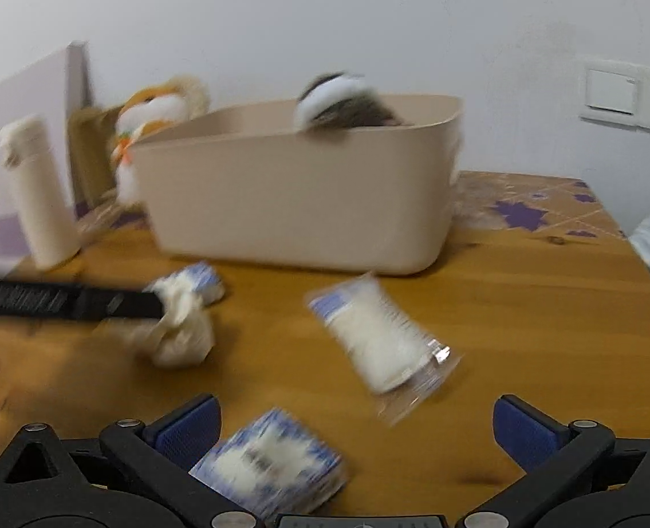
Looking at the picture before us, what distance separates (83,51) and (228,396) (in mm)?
722

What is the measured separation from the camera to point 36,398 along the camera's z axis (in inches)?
9.74

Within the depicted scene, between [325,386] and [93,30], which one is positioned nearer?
[325,386]

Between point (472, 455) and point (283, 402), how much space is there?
0.11 meters

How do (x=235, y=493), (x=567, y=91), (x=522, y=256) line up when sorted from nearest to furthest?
(x=235, y=493) < (x=522, y=256) < (x=567, y=91)

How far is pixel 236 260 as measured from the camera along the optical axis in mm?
375

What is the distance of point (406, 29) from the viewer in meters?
0.50

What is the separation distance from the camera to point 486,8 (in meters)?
0.45

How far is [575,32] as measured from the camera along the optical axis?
42.7cm

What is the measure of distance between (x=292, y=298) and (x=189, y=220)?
0.12 m

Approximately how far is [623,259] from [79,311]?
407 millimetres

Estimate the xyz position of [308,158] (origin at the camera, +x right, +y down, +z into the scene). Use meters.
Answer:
(-0.012, -0.073, 0.288)

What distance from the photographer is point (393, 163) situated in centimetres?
27.3

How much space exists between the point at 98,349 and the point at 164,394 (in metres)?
0.09

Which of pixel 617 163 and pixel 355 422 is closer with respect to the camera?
pixel 355 422

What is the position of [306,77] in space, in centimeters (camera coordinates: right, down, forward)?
(-3.1, -26.6, 56.7)

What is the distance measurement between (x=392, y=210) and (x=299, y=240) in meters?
0.08

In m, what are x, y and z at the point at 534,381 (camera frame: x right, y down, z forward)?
(0.118, 0.065, 0.215)

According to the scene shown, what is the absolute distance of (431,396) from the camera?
21.7cm

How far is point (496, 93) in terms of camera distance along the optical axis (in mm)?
504

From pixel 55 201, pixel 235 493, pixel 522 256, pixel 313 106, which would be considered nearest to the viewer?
pixel 235 493

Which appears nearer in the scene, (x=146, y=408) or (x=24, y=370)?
(x=146, y=408)

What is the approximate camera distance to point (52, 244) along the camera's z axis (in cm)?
43.9
